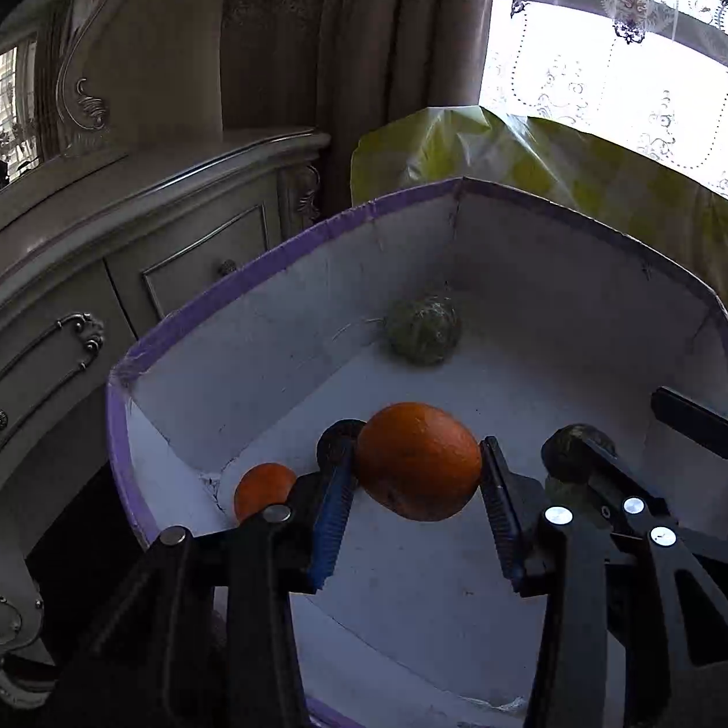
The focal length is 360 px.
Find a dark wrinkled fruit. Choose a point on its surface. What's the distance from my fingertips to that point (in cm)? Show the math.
Where the fingertips would meet: pixel (417, 453), depth ~ 13.1 cm
Dark wrinkled fruit: pixel (423, 329), depth ~ 27.2 cm
Forward = object depth - fingertip depth = 27.2 - 13.1 = 14.1 cm
Right of the fingertips ~ 0.4 cm
Down from the fingertips ~ -5.8 cm
Total distance = sqrt(forward**2 + right**2 + down**2) = sqrt(14.1**2 + 0.4**2 + (-5.8)**2) = 15.3 cm
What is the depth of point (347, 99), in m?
0.425
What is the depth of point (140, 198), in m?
0.252
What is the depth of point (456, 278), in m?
0.349
